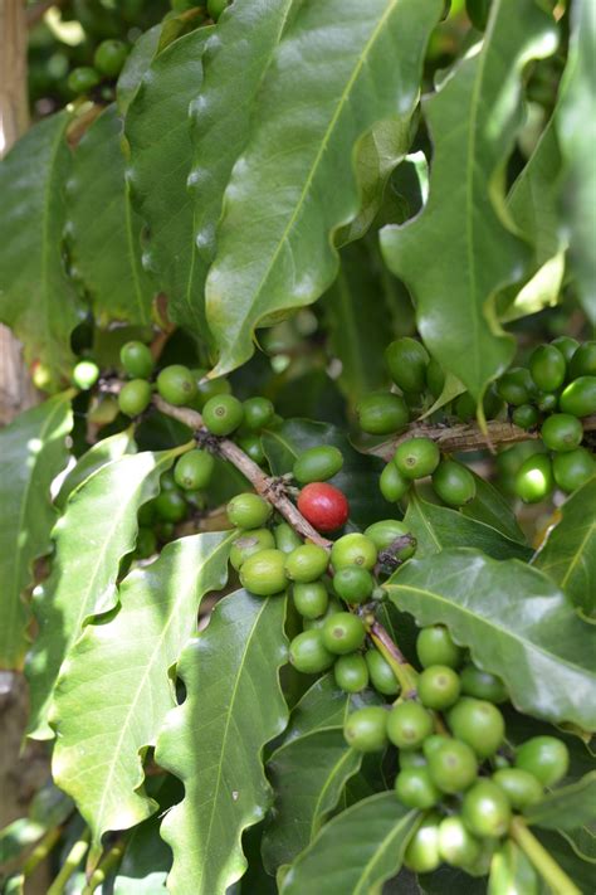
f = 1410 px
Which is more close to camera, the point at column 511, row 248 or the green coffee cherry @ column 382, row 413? It's the point at column 511, row 248.
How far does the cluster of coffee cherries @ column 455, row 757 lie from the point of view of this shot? It's roughly 14.1in from the lens.
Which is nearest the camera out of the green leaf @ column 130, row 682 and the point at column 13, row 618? That's the green leaf @ column 130, row 682.
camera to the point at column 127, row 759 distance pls 17.0in from the camera.
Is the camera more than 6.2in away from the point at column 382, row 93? yes
